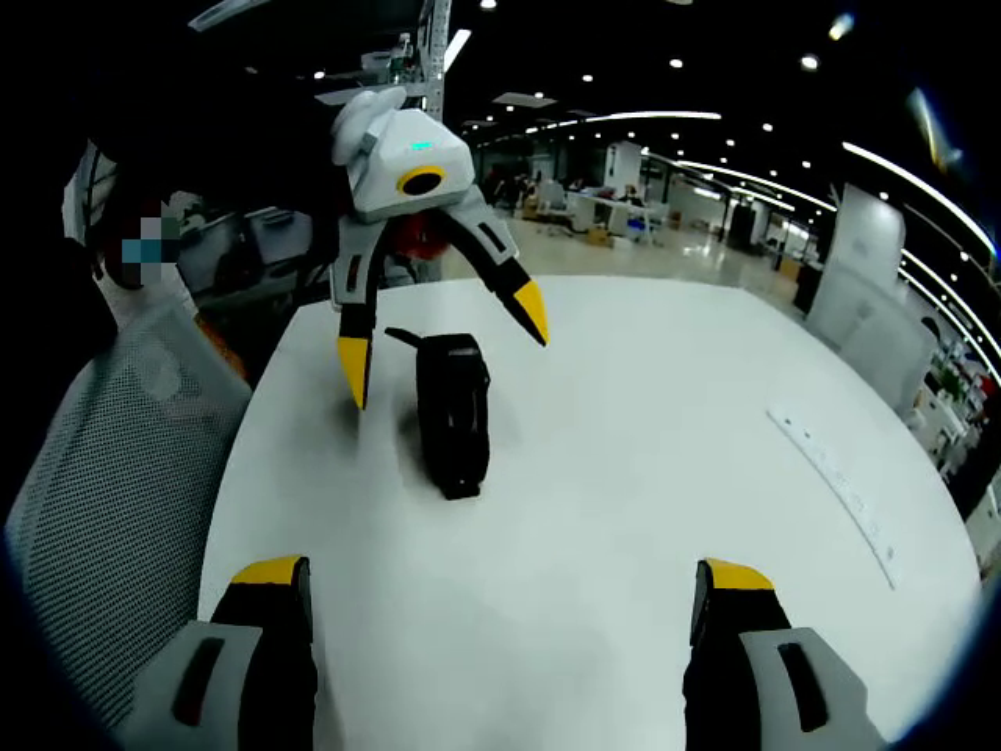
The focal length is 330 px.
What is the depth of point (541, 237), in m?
3.521
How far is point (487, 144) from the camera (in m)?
4.456
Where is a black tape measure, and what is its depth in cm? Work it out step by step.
Pixel: (451, 410)
Opposite edges: (432, 337), (478, 491)
Span in pixels = √((478 − 432)² + (491 − 337)²) = 161 px
Real span ≈ 10.5 cm
Distance from the camera = focal length × real span / span in pixels = 330 × 10.5 / 161 = 21.5 cm
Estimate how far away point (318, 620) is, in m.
0.135
